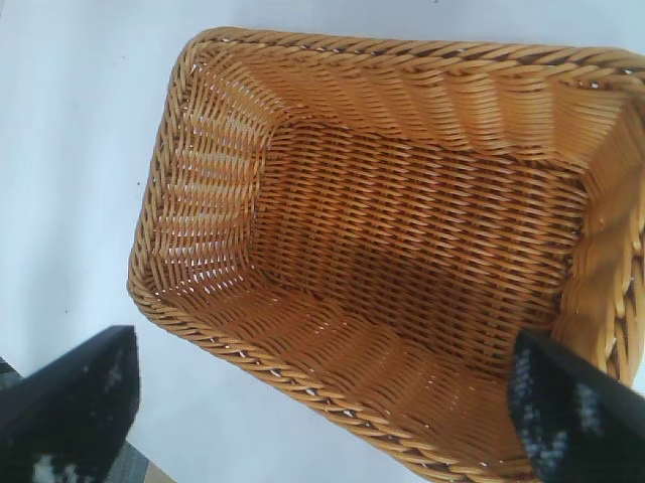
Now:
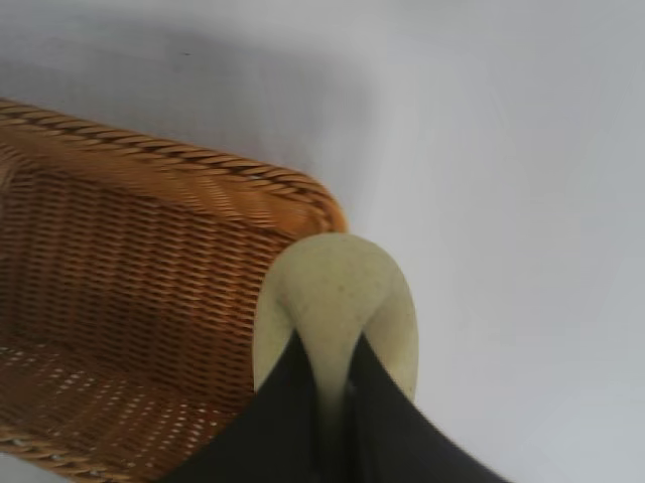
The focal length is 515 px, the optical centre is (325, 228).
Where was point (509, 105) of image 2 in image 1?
out of view
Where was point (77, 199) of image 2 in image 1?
[330, 148]
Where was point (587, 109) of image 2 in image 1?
out of view
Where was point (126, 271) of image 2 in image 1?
[376, 217]
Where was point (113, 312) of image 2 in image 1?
[362, 261]
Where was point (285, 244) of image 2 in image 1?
[565, 178]
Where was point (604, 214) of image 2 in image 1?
out of view
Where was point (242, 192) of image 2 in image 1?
[523, 96]
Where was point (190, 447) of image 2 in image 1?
[448, 409]
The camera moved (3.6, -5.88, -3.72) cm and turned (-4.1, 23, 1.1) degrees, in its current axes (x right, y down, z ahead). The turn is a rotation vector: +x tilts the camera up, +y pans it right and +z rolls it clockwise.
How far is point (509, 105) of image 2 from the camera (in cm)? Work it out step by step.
Same point in image 1: out of view, so can't triangulate
Depth by eye ≈ 32.9 cm
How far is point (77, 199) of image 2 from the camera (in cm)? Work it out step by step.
Same point in image 1: (330, 148)
Lens distortion: small
Without the rotation = (330, 148) rotated by (4.1, -23, -1.1) degrees = (108, 103)
Parallax in y = 103 − 199 = -96 px
Pixels from centre = 103 − 228 = -125 px
Depth = (focal length × move down − pixels from centre × move ahead) ÷ parallax = (515 × (-5.88) − (-125) × (-3.72)) ÷ (-96) = (-3028.2 − 465) ÷ (-96) = -3493.2 ÷ (-96) = 36.4 cm
